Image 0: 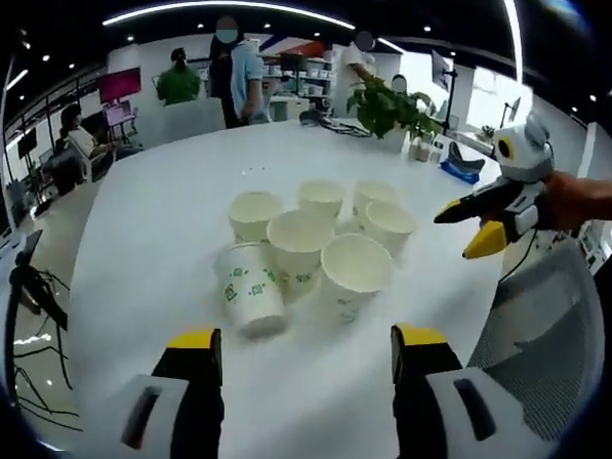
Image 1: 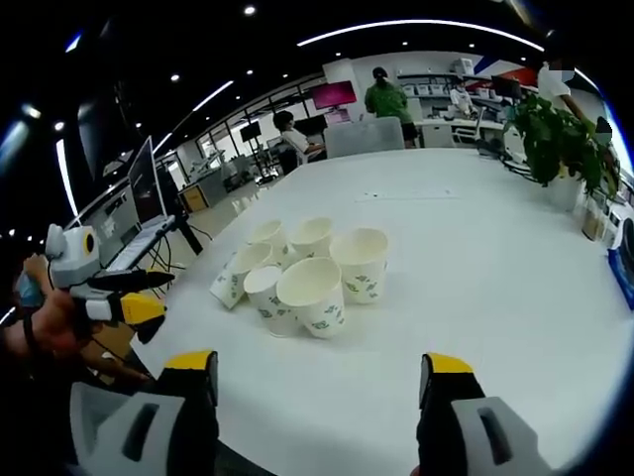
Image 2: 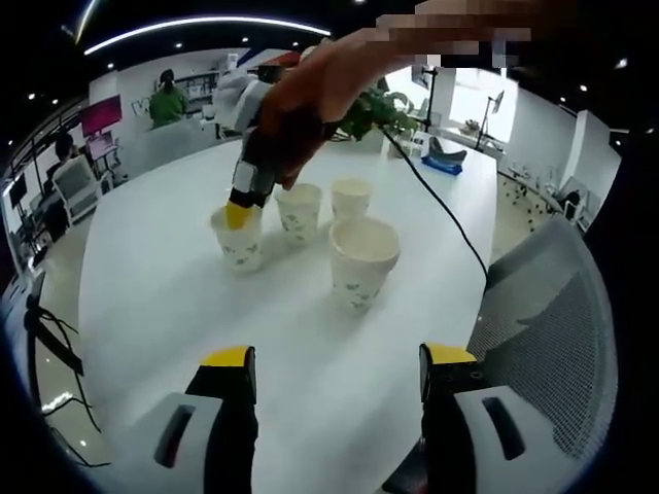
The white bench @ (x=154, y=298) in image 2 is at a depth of 23.7 cm.
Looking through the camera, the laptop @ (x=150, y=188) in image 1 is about 41.5 cm away.
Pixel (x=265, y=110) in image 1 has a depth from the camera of 380.6 cm.
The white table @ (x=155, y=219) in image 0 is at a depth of 36.4 cm.
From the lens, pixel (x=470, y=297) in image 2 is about 28.6 cm away.
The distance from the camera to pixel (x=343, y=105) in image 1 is 218.1 cm.
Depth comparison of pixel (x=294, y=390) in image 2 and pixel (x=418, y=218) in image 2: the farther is pixel (x=418, y=218) in image 2.
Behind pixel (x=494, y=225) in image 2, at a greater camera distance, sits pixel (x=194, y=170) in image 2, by 16.3 cm.
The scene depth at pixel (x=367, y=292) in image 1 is 25.1 cm.
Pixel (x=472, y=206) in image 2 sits 52.9 cm from the camera.
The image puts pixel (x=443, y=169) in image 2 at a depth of 74.3 cm.
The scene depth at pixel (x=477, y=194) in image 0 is 22.9 cm.
